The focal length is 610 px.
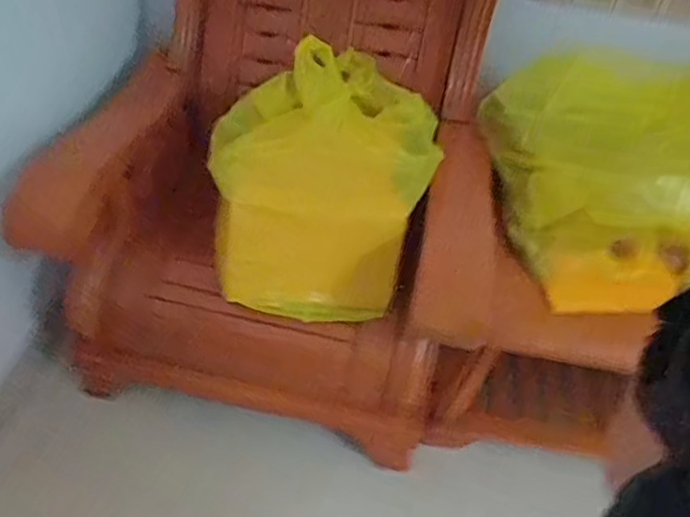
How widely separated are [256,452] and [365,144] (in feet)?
2.646

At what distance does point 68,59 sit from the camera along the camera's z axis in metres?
1.532

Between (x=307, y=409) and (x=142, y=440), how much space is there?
0.439 meters

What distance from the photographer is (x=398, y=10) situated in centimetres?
135.6

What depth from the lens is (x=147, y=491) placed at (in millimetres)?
1353

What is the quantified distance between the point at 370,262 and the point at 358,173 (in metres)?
0.157

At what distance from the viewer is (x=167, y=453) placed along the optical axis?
1378 mm

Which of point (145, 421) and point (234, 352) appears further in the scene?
point (145, 421)

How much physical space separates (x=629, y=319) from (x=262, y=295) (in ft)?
2.075

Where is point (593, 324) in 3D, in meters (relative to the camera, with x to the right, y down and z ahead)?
(0.428, 0.115, 1.071)

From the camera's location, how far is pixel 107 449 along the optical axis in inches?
52.61

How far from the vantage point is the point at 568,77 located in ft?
3.812

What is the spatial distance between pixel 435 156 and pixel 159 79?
77.4cm

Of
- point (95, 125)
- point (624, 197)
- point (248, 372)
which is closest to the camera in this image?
point (624, 197)

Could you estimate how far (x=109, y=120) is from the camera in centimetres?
153.6

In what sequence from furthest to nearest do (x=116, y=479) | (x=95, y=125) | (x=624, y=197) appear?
(x=95, y=125), (x=116, y=479), (x=624, y=197)

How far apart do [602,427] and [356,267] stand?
0.593 metres

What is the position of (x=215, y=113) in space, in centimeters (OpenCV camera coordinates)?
(-31.4, -35.1, 145.5)

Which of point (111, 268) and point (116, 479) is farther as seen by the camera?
point (116, 479)

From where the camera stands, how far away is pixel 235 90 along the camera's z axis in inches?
55.19

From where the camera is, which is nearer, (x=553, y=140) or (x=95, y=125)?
(x=553, y=140)

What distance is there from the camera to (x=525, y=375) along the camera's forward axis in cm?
114.1

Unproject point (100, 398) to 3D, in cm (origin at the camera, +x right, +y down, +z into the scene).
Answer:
(-54.4, 31.2, 132.3)
